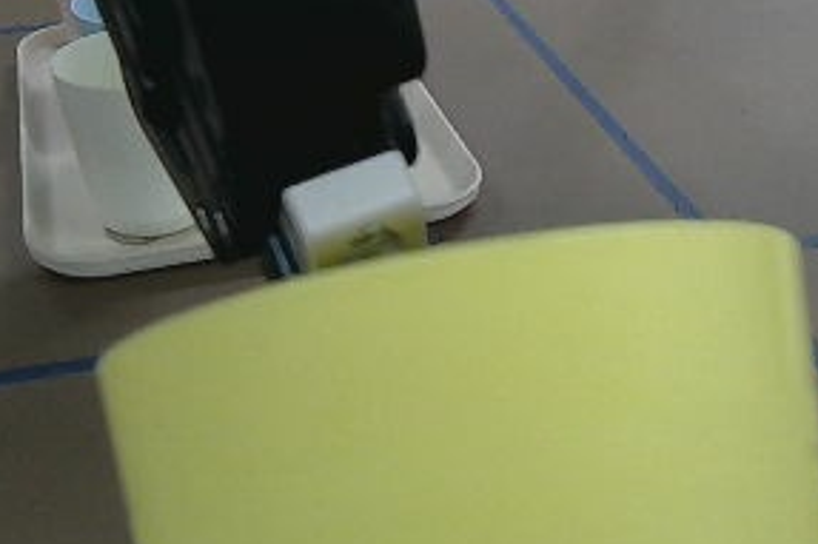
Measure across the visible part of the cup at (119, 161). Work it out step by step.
Actual span ≈ 10.0 cm
Edges: (66, 44), (154, 238)
Span in the image = sqrt((154 - 66)^2 + (238 - 44)^2) = 213 px
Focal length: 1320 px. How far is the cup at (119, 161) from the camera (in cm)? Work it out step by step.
Distance = focal length * actual span / span in the image = 1320 * 10.0 / 213 = 62.0 cm
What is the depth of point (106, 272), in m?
0.598
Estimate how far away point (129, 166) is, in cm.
60.3
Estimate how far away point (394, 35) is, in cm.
20.8
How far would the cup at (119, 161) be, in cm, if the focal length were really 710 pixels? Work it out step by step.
Distance = focal length * actual span / span in the image = 710 * 10.0 / 213 = 33.3 cm
